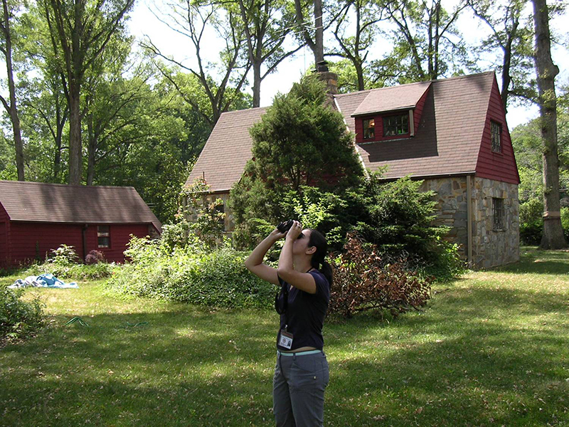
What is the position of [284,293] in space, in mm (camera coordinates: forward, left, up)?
(3857, -2, -545)

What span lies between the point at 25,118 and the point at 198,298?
4078 centimetres

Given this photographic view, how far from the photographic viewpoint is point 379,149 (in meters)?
19.2

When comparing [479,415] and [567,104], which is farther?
[567,104]

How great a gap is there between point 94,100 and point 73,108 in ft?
28.0

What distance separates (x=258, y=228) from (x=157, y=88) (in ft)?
98.8

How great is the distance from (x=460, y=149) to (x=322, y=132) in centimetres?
466

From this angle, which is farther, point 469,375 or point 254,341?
point 254,341

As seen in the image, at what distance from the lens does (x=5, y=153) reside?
174ft

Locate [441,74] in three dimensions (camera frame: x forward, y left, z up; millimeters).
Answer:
(31203, -8648, 7668)

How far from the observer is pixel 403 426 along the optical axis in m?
4.99

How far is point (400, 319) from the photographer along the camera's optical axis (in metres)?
9.95

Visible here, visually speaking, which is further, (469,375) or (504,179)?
(504,179)

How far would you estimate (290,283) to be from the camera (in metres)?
3.66

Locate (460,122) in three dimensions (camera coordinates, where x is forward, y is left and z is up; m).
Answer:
(18.42, -5.73, 2.95)

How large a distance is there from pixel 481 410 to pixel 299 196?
1051cm

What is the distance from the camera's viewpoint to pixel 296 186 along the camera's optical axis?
16156 mm

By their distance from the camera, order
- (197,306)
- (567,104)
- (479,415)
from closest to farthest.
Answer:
(479,415), (197,306), (567,104)

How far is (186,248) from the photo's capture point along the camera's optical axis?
628 inches

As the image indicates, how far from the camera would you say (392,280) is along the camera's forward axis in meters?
9.73

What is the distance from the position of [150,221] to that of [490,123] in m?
16.9

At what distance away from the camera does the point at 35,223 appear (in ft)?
79.8

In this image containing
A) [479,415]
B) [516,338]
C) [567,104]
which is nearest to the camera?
[479,415]
